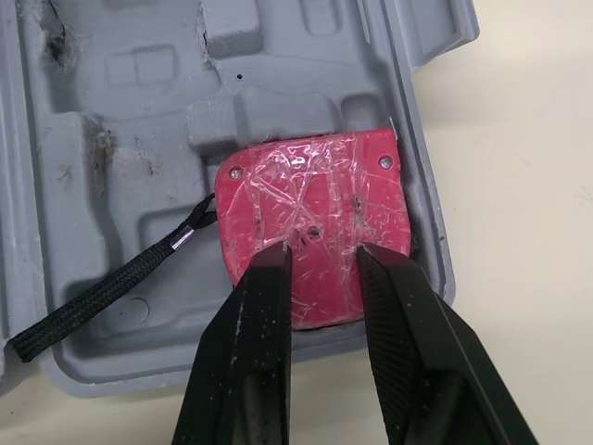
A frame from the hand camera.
[request] What's the z-distance of the tape measure near (316,196) from the camera?
[a] 6.8 cm
[b] 10.3 cm
[reply] [b] 10.3 cm
[request] Pixel (204,336) or pixel (201,166), which one's closer?
[a] pixel (201,166)
[b] pixel (204,336)
[reply] [b] pixel (204,336)
[request] what's the real distance pixel (201,166) to the tape measure near (316,196)
[a] 2.0 cm
[b] 4.1 cm
[reply] [b] 4.1 cm
[request] Along the viewing direction, how far away is pixel (295,211)?
[a] 6.8 cm
[b] 15.4 cm
[c] 23.0 cm
[d] 10.3 cm
[reply] [d] 10.3 cm
[request] If you measured straight from pixel (31,260) to pixel (295,211) with a ruler, what would you get?
[a] 11.2 cm
[b] 7.6 cm
[reply] [b] 7.6 cm
[request] please estimate depth for pixel (291,161)
[a] 10.5 cm
[b] 28.1 cm
[c] 17.2 cm
[reply] [a] 10.5 cm
[request] How far from the camera would you say pixel (31,260) is?
[a] 10.2 cm
[b] 14.5 cm
[reply] [a] 10.2 cm
[request] does pixel (162,156) exceed 20 cm in distance from the camera
[a] Yes
[b] No
[reply] [b] No
